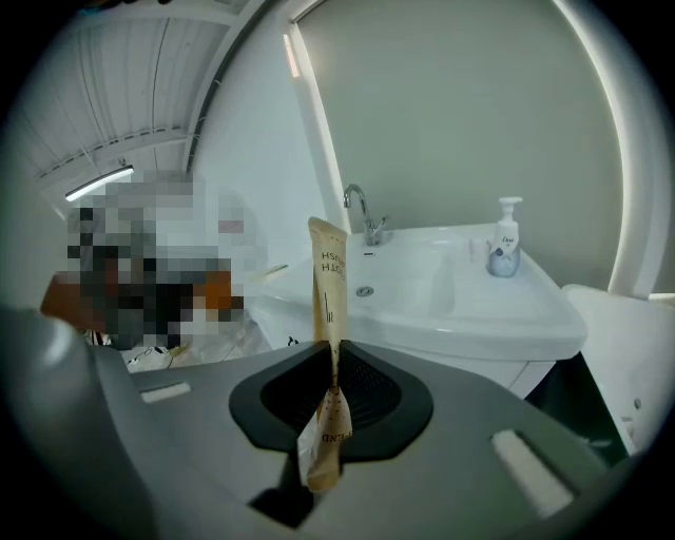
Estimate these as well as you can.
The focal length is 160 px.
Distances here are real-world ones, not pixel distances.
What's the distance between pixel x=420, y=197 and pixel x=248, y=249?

1.465 m

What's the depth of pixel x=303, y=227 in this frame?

0.945 m

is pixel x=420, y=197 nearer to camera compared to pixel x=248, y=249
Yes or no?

yes

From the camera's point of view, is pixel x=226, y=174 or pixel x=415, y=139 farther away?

pixel x=226, y=174

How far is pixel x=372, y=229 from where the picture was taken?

0.631 m

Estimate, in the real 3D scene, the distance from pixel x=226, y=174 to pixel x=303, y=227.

1.262 m

